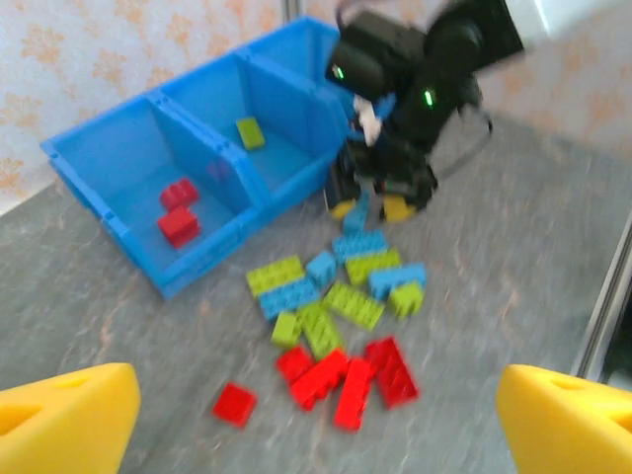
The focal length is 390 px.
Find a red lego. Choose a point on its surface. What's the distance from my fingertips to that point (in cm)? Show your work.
Where the fingertips would meet: pixel (316, 381), depth ≈ 9.4 cm
Red lego: pixel (235, 404), depth ≈ 36.9 cm
Ahead = object depth - fingertip depth = 36.9 - 9.4 = 27.5 cm
Right of the fingertips ≈ -7.3 cm
Down from the fingertips ≈ 12.4 cm
Straight-line distance = sqrt(ahead^2 + right^2 + down^2) = sqrt(27.5^2 + (-7.3)^2 + 12.4^2) = 31.0 cm
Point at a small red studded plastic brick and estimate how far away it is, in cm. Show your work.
Location: (179, 226)
Opposite edges: (165, 236), (195, 216)
Apparent size = sqrt((195 - 165)^2 + (236 - 216)^2) = 36 px
Actual size ≈ 4.3 cm
Distance from the camera = focal length * actual size / apparent size = 390 * 4.3 / 36 = 46.6 cm
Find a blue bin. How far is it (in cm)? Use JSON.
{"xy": [172, 133], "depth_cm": 52.6}
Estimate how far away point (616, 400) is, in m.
0.072
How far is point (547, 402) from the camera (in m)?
0.075
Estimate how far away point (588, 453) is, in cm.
6.5
